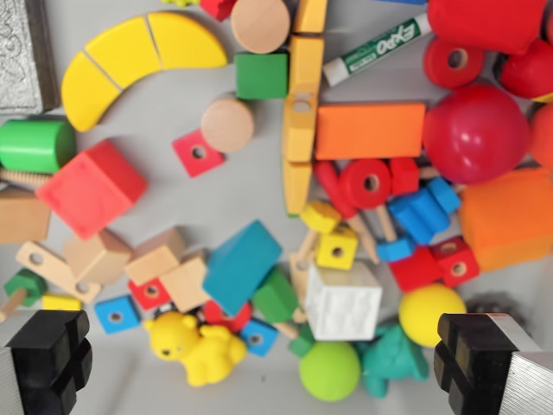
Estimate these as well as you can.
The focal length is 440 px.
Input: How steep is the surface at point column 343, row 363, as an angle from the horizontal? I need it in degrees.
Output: 37
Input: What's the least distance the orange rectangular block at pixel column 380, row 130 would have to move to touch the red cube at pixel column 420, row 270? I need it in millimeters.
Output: 87
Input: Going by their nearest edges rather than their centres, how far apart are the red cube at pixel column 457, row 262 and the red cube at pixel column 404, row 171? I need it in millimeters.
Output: 70
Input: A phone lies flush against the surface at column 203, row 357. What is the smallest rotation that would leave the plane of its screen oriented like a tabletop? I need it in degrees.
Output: 17
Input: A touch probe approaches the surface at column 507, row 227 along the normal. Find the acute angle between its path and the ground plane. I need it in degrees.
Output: 59
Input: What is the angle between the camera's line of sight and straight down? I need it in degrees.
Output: 19
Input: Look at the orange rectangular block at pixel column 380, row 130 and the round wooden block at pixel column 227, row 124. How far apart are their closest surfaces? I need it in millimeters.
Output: 55
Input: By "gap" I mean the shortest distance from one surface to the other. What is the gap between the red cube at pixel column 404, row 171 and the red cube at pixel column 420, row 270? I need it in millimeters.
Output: 58
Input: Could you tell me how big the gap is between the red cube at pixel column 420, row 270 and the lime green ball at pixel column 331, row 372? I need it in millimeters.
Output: 76
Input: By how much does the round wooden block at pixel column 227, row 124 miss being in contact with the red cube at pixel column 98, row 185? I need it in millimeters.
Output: 75
